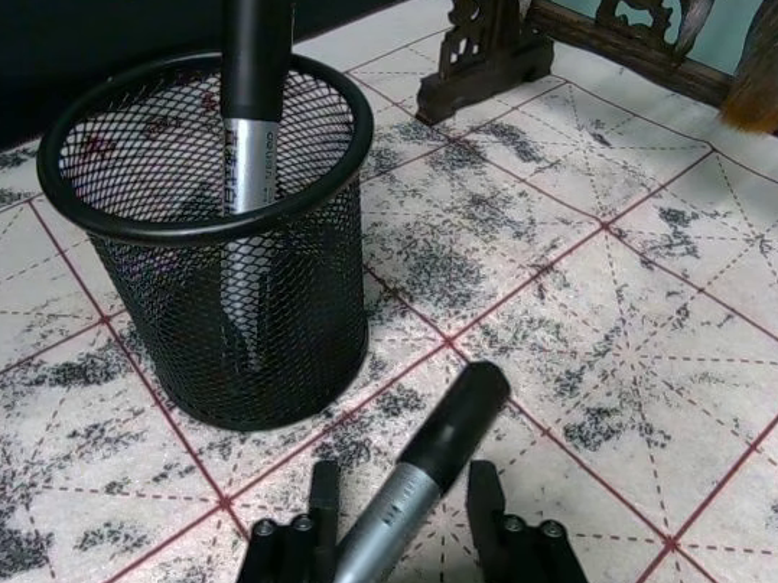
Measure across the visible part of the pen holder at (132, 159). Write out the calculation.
Actual size ≈ 12.2 cm
Edge pixels: (197, 418), (207, 54)
Size in pixels = √((207 − 197)² + (418 − 54)²) = 364 px
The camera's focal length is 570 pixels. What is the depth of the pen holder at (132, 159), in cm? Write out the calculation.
Depth = focal length × actual size ÷ size in pixels = 570 × 12.2 ÷ 364 = 19.1 cm
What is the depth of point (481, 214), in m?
0.268
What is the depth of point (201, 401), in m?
0.188
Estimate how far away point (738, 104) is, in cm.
20.9
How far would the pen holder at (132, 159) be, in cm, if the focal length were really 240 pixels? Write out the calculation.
Depth = focal length × actual size ÷ size in pixels = 240 × 12.2 ÷ 364 = 8.0 cm
